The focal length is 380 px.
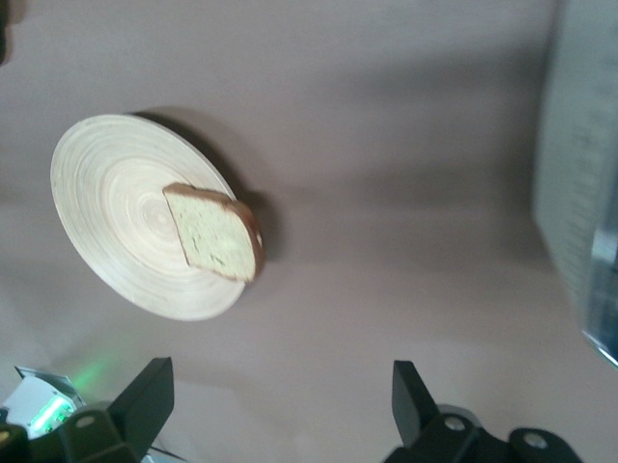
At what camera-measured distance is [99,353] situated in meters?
0.775

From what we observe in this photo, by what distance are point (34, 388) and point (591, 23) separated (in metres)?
1.190

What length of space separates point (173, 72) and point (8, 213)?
45.5 cm

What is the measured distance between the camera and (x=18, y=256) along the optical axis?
0.692m

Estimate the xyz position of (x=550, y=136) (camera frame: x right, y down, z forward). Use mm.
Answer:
(193, -78, 298)

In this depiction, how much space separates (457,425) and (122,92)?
49.2cm

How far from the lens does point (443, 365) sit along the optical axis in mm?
495

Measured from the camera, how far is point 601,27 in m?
0.206

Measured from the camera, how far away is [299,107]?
15.29 inches

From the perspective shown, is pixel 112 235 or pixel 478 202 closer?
pixel 478 202

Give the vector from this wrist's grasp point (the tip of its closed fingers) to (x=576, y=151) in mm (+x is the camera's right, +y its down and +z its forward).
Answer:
(176, -110, 67)

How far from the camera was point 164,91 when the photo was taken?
0.429 metres

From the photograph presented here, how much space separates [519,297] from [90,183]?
1.852ft

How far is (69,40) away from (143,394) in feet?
1.572

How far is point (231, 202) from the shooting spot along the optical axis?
0.427 metres

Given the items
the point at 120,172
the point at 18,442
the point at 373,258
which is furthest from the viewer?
the point at 120,172

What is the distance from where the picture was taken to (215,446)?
810 millimetres

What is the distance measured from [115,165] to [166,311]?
0.232 metres

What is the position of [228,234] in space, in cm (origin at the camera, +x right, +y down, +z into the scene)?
(-9.8, 0.2, 44.2)

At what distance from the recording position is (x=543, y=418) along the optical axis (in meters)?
0.487

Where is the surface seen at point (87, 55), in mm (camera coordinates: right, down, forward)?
(-265, -210, 437)

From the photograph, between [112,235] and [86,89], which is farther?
[112,235]

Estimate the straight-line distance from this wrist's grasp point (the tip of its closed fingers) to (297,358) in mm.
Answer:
440

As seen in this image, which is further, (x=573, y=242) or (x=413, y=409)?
(x=573, y=242)

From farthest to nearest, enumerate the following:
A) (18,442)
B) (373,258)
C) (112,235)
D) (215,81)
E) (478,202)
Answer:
1. (112,235)
2. (373,258)
3. (215,81)
4. (478,202)
5. (18,442)

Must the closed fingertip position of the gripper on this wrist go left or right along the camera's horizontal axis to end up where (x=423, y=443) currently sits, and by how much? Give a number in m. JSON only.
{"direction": "right", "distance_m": 0.040}

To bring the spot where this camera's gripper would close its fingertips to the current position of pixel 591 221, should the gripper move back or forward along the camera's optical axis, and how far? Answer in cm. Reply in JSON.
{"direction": "forward", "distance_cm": 4.1}
